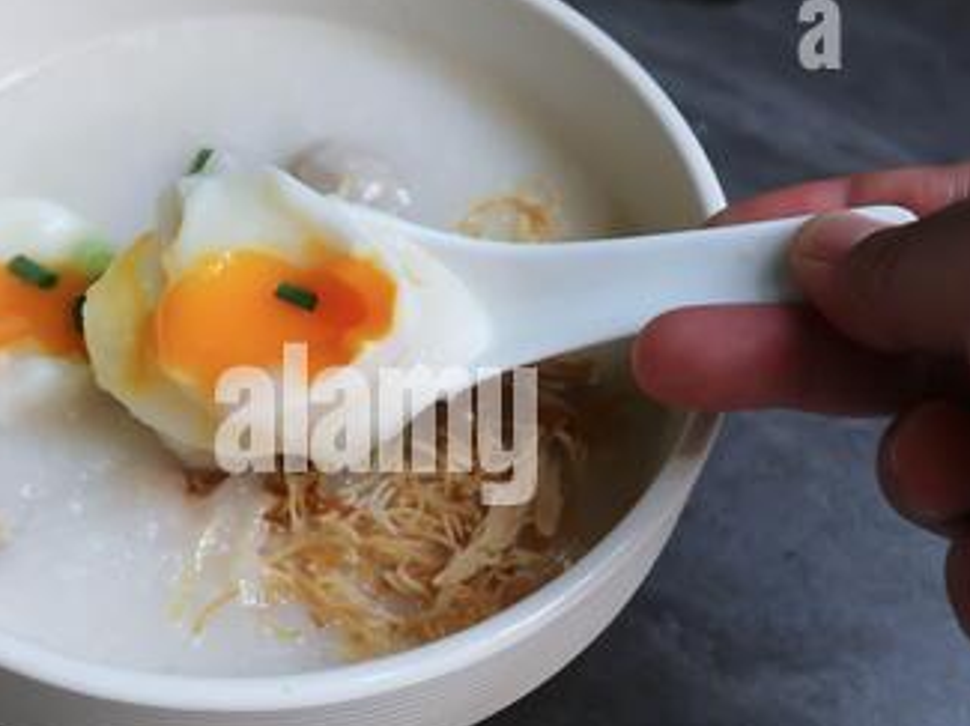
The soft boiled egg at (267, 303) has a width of 4.3 centimetres.
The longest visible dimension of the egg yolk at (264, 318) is 3.6 centimetres.
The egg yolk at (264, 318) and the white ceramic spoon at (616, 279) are 5.2 centimetres apart.
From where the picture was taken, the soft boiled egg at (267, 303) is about 34.9 centimetres away.
